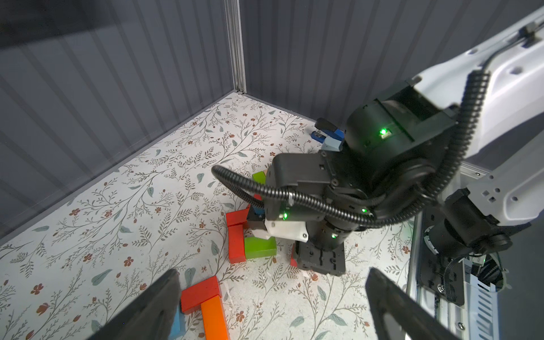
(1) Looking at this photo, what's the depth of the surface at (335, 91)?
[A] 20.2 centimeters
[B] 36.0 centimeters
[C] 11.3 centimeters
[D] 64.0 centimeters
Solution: [D] 64.0 centimeters
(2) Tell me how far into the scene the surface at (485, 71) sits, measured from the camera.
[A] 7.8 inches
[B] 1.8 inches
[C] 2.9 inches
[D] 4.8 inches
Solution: [D] 4.8 inches
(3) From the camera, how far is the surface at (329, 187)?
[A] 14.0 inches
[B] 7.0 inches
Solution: [B] 7.0 inches
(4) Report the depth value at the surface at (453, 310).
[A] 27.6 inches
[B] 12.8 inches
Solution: [B] 12.8 inches
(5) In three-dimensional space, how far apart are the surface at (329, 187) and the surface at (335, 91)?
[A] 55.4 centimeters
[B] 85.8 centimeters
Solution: [A] 55.4 centimeters
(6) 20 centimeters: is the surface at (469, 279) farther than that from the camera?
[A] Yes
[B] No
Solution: [A] Yes
